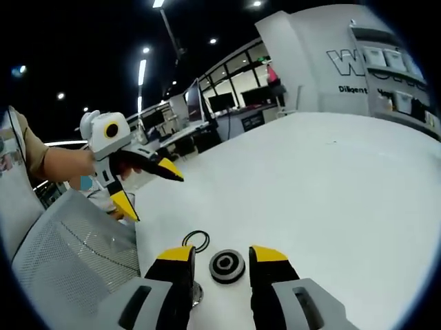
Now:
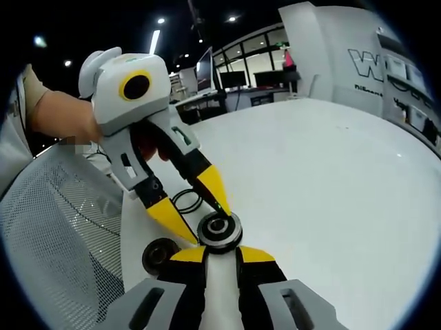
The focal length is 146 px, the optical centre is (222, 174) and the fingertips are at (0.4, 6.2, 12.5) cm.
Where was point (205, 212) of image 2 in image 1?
[213, 252]
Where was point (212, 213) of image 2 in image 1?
[220, 252]
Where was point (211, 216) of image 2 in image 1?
[219, 254]
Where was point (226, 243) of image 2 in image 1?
[233, 277]
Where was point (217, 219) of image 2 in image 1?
[224, 257]
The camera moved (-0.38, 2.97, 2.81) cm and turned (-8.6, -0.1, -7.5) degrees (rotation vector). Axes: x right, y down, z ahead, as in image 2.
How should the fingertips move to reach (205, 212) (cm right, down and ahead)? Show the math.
Match in image 1: (213, 252)
Lens distortion: too large to triangulate
Estimated depth ~ 17.0 cm
Right of the camera ~ -2.0 cm
Down from the camera ~ 4.6 cm
From the fingertips = (right, down, depth) - fingertips = (-2.0, 4.6, 17.0) - (0.4, 6.2, 12.5) = (-2.4, -1.6, 4.5) cm
Would the fingertips close on that exact spot? no
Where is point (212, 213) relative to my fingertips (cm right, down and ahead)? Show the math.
Match in image 1: (220, 252)
Lens distortion: too large to triangulate
Estimated depth ~ 14.2 cm
Right of the camera = (x - centre x) * depth / focal length = (212 - 222) * 14.2 / 146 = -1.0 cm
Down from the camera = (y - centre y) * depth / focal length = (213 - 174) * 14.2 / 146 = 3.8 cm
From the fingertips = (right, down, depth) - fingertips = (-1.0, 3.8, 14.2) - (0.4, 6.2, 12.5) = (-1.4, -2.4, 1.7) cm
Would the fingertips close on that exact spot? no
